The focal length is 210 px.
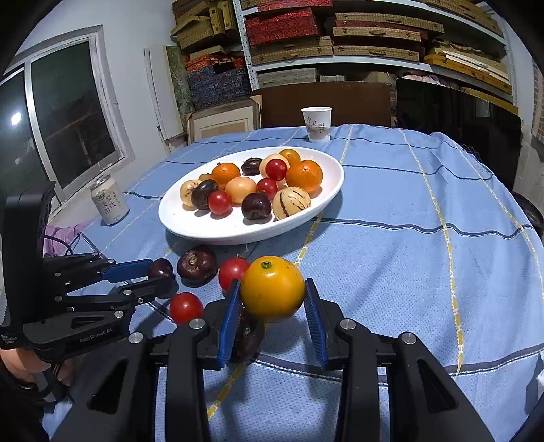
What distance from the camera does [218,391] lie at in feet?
0.366

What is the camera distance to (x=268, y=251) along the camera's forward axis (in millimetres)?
213

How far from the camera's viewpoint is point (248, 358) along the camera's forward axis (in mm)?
119

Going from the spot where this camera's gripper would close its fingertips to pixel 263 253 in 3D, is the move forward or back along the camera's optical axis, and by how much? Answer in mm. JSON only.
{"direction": "forward", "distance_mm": 82}

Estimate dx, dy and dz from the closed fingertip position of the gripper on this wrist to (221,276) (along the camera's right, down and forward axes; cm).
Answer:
(-4.5, 0.1, 4.1)

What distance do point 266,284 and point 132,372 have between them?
7.6cm

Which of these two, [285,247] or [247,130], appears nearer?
[285,247]

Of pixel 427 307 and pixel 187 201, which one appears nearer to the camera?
pixel 427 307

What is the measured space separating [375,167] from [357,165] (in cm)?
3.3

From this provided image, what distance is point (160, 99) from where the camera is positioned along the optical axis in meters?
1.183

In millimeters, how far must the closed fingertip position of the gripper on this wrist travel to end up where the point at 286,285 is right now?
25

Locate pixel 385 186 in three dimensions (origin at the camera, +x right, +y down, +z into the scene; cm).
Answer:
(16.6, -6.7, 27.3)

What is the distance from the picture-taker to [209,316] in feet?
0.285

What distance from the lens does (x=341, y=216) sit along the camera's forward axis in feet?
0.780

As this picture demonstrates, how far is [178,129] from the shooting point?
1435 millimetres

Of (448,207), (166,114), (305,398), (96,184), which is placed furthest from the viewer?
(166,114)

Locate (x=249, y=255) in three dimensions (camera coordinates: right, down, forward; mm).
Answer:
(-24, 24, 212)

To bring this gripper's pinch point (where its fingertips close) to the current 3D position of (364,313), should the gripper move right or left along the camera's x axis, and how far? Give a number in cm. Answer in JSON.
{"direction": "right", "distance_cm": 6.9}

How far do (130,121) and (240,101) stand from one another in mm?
795

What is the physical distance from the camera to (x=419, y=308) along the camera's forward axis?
130 millimetres

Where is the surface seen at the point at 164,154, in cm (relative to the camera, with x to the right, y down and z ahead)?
(-84.2, -60.1, 138.6)

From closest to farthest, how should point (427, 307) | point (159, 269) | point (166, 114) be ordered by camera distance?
point (427, 307), point (159, 269), point (166, 114)

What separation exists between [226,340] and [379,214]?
0.222 metres

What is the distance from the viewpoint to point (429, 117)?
31.37 inches

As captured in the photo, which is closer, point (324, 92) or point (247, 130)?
point (324, 92)

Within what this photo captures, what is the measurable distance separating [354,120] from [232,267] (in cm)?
125.6

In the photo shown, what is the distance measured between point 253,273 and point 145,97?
5.435ft
